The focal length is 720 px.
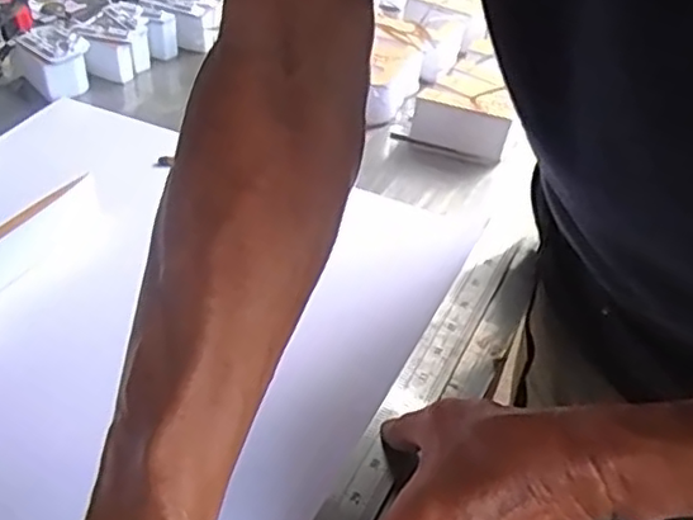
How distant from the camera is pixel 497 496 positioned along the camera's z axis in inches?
13.50

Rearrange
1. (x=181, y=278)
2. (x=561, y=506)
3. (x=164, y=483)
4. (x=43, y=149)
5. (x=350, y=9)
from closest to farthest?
1. (x=164, y=483)
2. (x=181, y=278)
3. (x=350, y=9)
4. (x=561, y=506)
5. (x=43, y=149)

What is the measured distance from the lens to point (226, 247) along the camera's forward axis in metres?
0.27

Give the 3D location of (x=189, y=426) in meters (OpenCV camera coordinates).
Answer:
(-0.056, 0.059, 0.247)

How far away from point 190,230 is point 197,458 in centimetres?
8.8

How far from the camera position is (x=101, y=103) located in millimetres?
754

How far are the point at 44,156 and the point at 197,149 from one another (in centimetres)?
48.5

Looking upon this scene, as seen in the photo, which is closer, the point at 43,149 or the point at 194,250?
the point at 194,250

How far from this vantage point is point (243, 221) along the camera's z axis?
278mm

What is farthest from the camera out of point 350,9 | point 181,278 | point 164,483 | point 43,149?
point 43,149

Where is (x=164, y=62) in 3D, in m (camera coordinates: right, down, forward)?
(-0.206, -0.222, 0.793)

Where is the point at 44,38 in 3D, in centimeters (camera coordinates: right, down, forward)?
(-31.5, -23.3, 71.8)

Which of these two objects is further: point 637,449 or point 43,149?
point 43,149

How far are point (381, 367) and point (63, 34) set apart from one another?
50.9 centimetres

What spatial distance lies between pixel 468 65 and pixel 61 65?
399mm

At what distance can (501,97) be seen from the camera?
0.64 m

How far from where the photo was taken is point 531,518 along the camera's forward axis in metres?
0.34

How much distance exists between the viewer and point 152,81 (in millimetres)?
782

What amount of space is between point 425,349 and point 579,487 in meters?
0.17

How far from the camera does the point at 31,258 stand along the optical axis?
507 mm

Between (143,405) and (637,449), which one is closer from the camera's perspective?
(143,405)

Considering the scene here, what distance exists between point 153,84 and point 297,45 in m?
0.53

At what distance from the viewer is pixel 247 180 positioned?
0.28 meters
